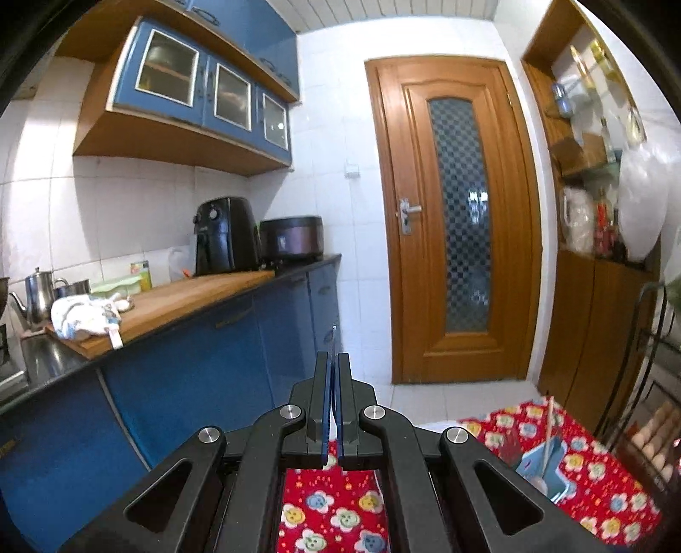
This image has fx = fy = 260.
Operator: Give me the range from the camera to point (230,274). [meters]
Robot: about 0.84 m
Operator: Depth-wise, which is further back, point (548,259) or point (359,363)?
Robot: point (359,363)
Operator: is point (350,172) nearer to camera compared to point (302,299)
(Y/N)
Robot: N
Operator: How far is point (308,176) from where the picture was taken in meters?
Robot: about 1.38 m
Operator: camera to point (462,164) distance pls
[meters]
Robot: about 1.13 m
